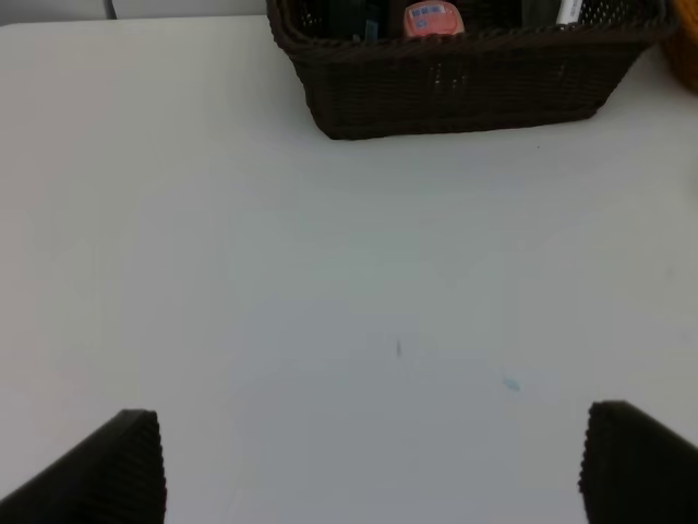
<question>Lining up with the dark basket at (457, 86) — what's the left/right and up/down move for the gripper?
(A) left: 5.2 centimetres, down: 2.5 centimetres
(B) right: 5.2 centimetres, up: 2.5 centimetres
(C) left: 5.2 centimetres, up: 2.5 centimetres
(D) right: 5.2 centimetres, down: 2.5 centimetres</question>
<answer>B</answer>
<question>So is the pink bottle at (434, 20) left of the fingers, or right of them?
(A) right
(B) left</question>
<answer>A</answer>
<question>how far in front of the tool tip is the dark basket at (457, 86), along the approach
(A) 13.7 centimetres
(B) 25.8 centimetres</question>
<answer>B</answer>
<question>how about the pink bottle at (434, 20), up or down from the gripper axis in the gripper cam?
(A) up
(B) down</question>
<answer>A</answer>
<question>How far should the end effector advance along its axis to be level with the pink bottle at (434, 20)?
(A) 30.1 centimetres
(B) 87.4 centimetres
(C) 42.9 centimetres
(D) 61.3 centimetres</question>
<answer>A</answer>
